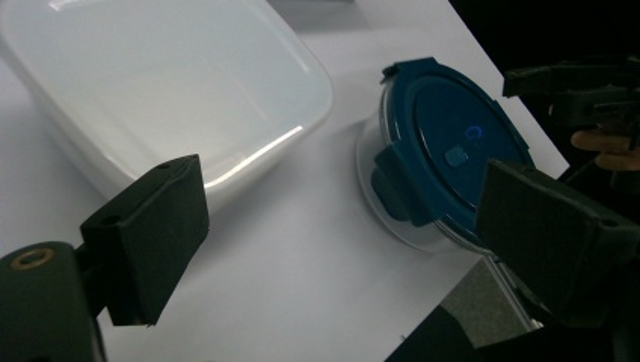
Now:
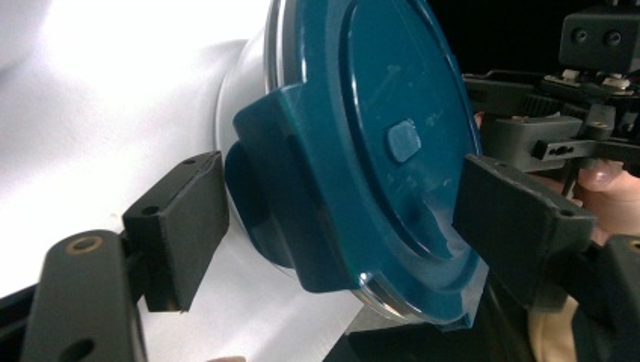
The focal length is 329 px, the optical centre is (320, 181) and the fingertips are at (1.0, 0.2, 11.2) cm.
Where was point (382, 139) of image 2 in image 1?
[442, 158]
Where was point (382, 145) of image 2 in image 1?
[443, 161]
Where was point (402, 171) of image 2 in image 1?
[456, 171]
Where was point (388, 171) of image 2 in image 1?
[448, 172]
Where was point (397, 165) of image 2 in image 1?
[453, 169]
